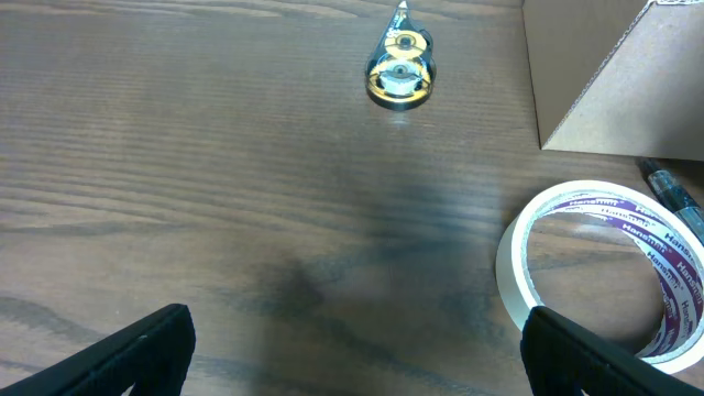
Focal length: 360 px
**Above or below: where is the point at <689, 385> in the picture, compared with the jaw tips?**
Below

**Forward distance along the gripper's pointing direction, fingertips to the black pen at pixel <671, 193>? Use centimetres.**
10.6

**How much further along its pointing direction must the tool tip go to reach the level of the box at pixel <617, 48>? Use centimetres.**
9.2

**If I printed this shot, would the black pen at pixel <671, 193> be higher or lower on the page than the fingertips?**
Higher

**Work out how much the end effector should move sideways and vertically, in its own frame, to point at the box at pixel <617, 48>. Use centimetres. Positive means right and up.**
[11.1, 6.3]

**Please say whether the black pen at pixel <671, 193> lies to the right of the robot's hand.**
Yes

